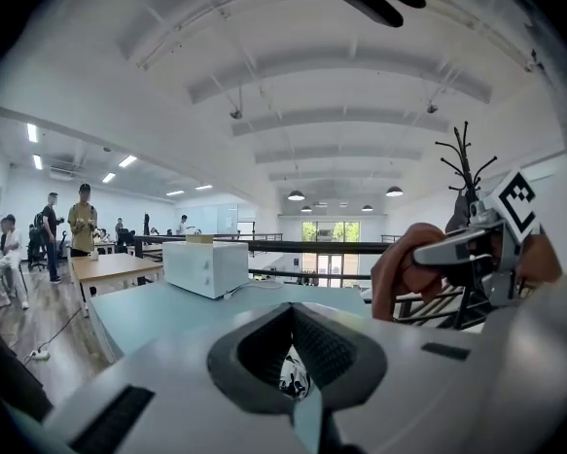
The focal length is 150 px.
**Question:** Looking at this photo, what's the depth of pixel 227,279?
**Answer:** Roughly 68.2 centimeters

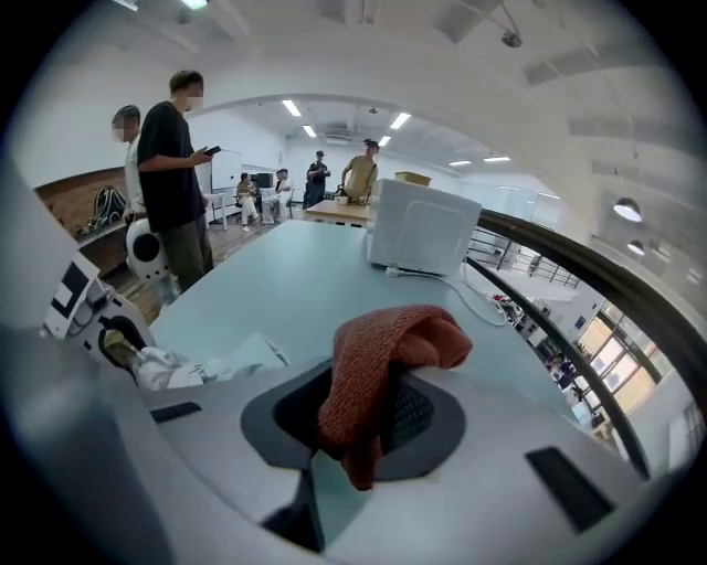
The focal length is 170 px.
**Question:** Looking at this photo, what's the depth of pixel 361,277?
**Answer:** Roughly 44.4 centimeters

